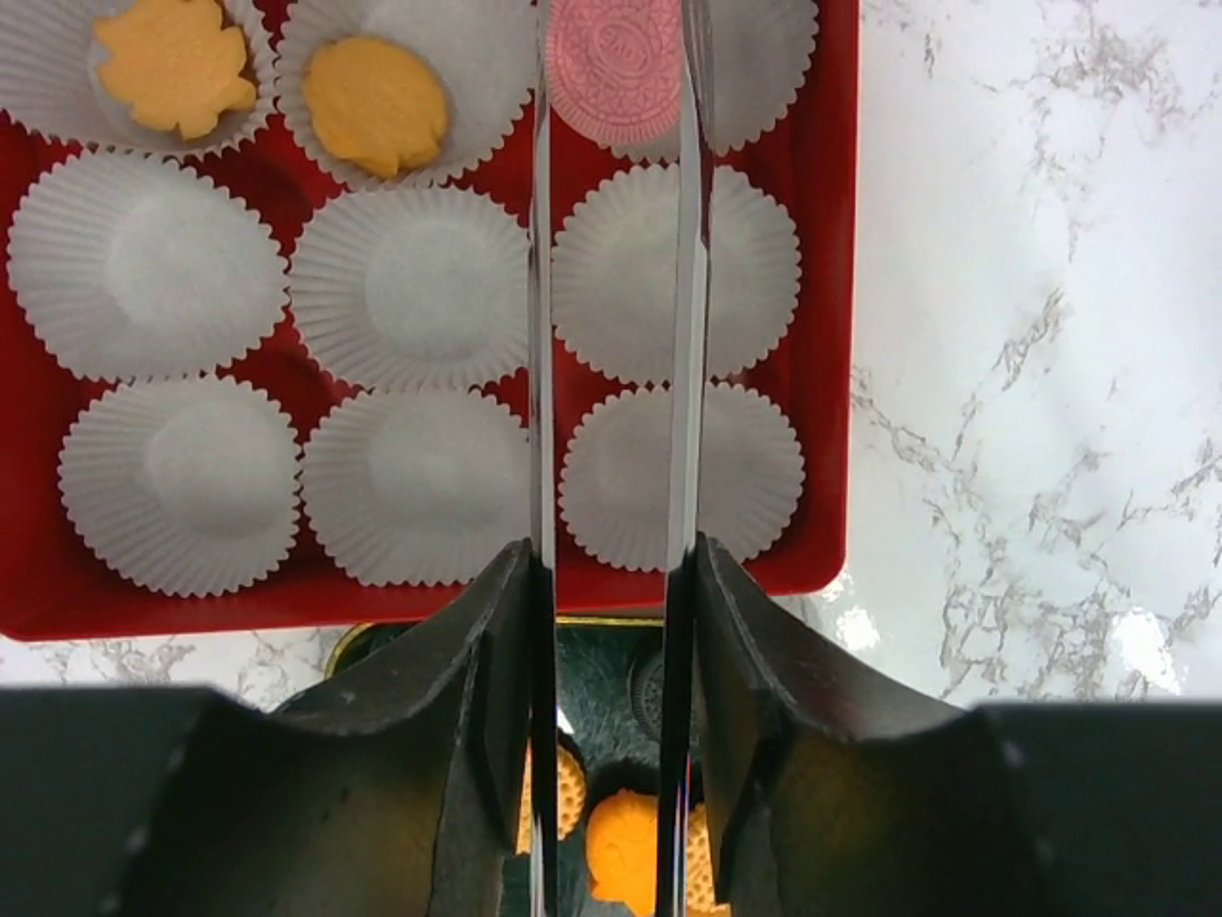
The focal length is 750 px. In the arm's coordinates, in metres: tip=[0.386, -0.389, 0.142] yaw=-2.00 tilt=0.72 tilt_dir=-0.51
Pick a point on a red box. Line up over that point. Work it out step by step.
Red box: pixel (58, 593)
Spot straight below the gripper: (595, 470)
Gap right in the image ≈ -0.165 m
Gap up in the image ≈ -0.031 m
Image right, in the arm's axes = (cos(yaw), sin(yaw)) = (cos(-2.00), sin(-2.00)) = (-0.416, -0.909)
Image up, in the arm's axes = (-sin(yaw), cos(yaw)) = (0.909, -0.416)
Move = gap right × image right + gap up × image up = -0.165 × (-0.416, -0.909) + (-0.031) × (0.909, -0.416) = (0.040, 0.163) m
Goal = tip + move = (0.386, -0.389) + (0.040, 0.163) = (0.426, -0.226) m
Length of the move = √(0.040² + 0.163²) = 0.168 m
Lined up before moving (within 0.02 m)? 0.168 ≥ 0.02, so no
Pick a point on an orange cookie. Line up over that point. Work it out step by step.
Orange cookie: pixel (176, 65)
Spot straight below the gripper: (595, 470)
Gap right in the image ≈ -0.123 m
Gap up in the image ≈ 0.124 m
Image right, in the arm's axes = (cos(yaw), sin(yaw)) = (cos(-2.00), sin(-2.00)) = (-0.416, -0.909)
Image up, in the arm's axes = (-sin(yaw), cos(yaw)) = (0.909, -0.416)
Move = gap right × image right + gap up × image up = -0.123 × (-0.416, -0.909) + 0.124 × (0.909, -0.416) = (0.164, 0.060) m
Goal = tip + move = (0.386, -0.389) + (0.164, 0.060) = (0.550, -0.329) m
Length of the move = √(0.164² + 0.060²) = 0.175 m
Lined up before moving (within 0.02 m)? 0.175 ≥ 0.02, so no
